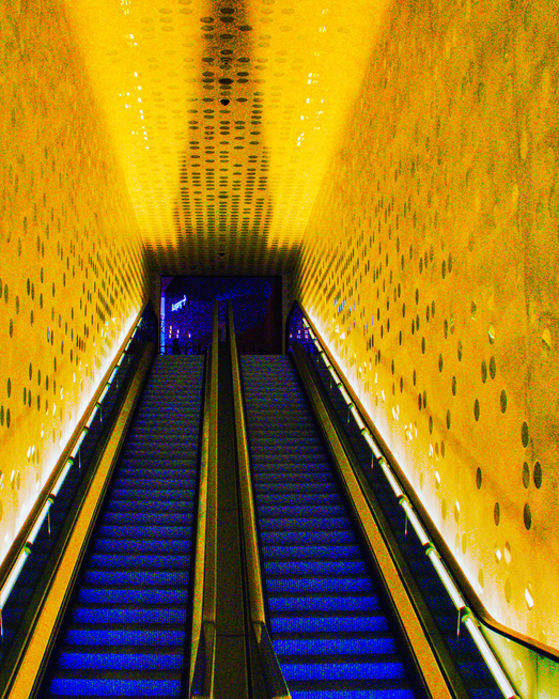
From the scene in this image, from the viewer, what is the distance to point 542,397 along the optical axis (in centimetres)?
362

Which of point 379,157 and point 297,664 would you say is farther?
point 379,157

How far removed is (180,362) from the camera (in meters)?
12.7

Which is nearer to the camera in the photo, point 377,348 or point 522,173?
point 522,173

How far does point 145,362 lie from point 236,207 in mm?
2941

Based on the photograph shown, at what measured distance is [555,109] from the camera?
348 cm

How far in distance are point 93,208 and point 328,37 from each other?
3070mm

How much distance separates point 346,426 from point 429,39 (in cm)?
383

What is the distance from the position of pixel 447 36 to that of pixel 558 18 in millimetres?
1796

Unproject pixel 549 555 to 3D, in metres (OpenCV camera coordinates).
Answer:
(1.19, 0.92, 3.52)

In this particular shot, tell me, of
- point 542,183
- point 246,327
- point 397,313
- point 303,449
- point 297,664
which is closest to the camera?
point 542,183

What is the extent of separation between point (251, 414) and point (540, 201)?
20.8ft

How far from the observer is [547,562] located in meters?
3.54

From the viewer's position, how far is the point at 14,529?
16.5 ft

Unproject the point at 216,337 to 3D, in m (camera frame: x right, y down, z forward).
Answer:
(-0.95, -0.18, 11.75)

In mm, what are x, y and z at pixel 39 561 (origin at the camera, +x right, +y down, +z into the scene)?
(-1547, 1365, 4906)

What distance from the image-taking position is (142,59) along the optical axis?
24.8ft

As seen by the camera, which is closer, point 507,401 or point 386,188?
point 507,401

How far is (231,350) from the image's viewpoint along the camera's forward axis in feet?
37.3

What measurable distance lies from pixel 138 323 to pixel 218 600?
8.55 meters

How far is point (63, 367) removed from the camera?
679 centimetres

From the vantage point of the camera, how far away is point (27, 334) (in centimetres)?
540

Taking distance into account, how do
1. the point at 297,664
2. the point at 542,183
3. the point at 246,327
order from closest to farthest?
the point at 542,183, the point at 297,664, the point at 246,327
